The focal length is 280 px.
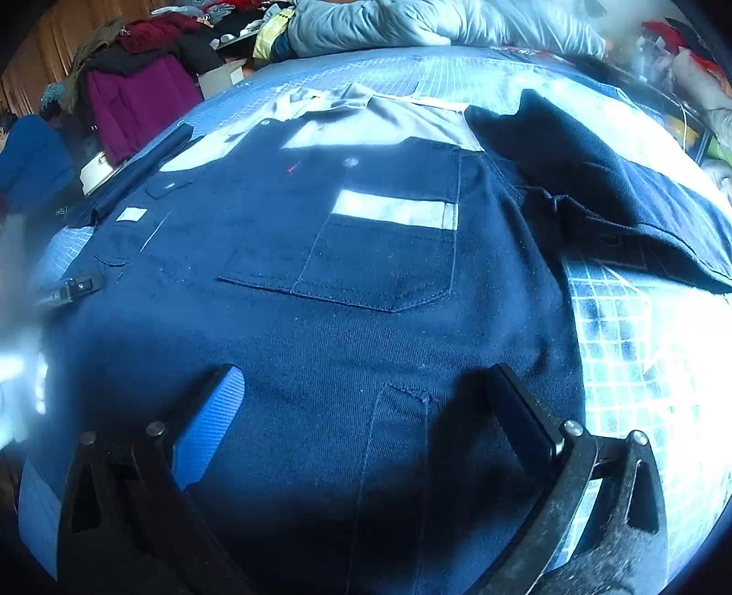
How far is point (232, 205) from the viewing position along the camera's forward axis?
206 millimetres

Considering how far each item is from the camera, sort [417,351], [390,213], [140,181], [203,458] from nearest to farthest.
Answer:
1. [203,458]
2. [417,351]
3. [390,213]
4. [140,181]

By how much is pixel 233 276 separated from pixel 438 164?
0.166 meters

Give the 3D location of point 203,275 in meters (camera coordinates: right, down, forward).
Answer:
(-0.106, -0.010, 0.167)

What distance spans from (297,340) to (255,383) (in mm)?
29

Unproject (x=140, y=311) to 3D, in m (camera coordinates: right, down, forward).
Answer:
(-0.158, 0.015, 0.155)

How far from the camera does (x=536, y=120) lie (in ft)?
0.600

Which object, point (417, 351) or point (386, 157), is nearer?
point (417, 351)

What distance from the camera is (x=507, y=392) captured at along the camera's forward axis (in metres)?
0.085

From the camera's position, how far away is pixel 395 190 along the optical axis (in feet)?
0.600

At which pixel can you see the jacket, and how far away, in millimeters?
(375, 274), 146 millimeters

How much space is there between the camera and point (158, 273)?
176 millimetres

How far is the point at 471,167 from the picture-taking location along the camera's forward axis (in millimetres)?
188

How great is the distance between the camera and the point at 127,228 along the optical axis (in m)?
0.230

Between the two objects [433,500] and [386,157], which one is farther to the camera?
[386,157]

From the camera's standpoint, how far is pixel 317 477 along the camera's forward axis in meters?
0.092

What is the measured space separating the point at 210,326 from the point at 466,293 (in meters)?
0.138

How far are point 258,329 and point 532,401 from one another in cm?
12.6
